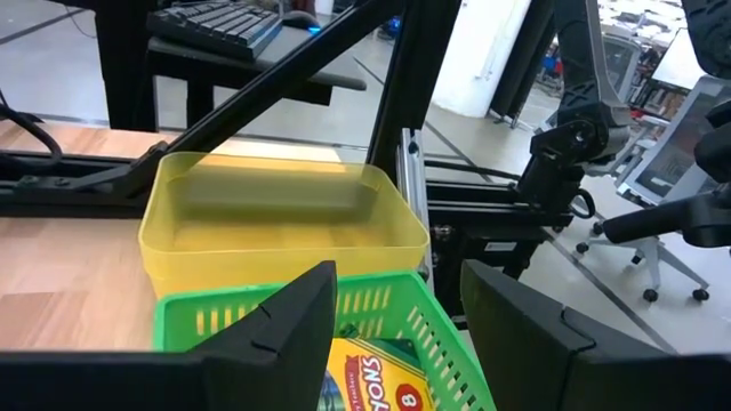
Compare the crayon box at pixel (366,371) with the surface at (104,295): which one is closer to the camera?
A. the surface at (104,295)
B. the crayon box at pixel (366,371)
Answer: B.
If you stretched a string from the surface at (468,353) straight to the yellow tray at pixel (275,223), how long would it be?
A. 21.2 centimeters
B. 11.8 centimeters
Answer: A.
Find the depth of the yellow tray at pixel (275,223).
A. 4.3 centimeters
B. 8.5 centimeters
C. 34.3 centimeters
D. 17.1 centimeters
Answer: C.
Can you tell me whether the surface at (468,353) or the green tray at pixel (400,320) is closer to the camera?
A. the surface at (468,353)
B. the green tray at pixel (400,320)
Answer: A.
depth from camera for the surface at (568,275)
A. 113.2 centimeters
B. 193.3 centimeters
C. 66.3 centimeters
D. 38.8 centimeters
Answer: B.
